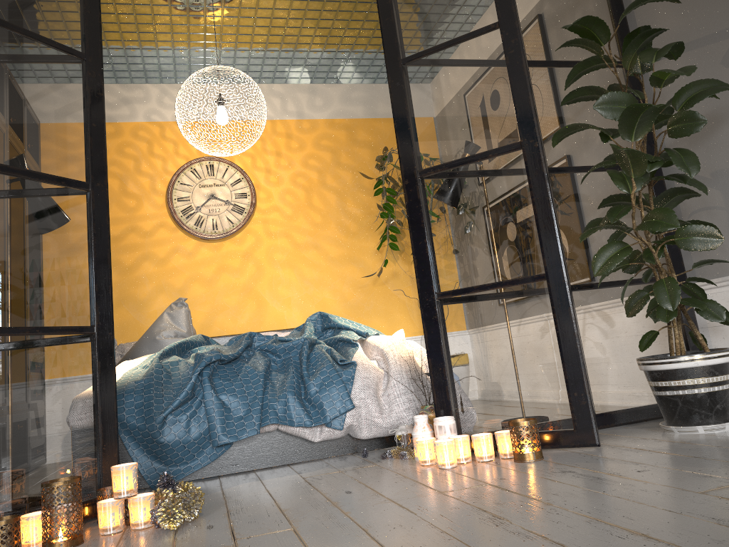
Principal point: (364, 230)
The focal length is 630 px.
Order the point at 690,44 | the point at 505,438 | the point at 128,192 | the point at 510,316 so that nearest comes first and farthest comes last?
the point at 505,438, the point at 510,316, the point at 690,44, the point at 128,192

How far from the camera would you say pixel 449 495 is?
6.18 ft

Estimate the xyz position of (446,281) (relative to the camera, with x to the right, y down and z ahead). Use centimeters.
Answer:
(35, 22, 271)

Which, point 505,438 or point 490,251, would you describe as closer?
point 505,438

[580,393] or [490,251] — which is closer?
[580,393]

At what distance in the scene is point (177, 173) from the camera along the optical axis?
17.2ft

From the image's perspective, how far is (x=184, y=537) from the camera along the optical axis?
179 cm

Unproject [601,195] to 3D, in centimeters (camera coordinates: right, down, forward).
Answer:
(117, -17, 311)

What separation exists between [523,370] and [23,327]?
1826 millimetres

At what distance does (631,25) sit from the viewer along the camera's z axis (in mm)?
3375

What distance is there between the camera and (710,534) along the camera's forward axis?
1.24 m

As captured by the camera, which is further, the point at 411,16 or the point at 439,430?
the point at 411,16

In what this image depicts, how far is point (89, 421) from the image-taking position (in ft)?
7.35

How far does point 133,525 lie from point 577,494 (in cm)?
132

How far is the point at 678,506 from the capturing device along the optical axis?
4.80ft

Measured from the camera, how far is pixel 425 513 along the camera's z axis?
5.56 feet

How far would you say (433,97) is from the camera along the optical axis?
2849 millimetres

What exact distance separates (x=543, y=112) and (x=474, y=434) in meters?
1.59

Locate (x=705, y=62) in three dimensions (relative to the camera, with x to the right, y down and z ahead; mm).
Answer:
(1582, -780, 2925)

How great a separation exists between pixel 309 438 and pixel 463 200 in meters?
1.29

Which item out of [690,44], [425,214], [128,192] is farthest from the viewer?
[128,192]

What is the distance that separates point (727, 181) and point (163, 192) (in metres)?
4.07

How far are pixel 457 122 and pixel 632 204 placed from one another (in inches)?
31.9
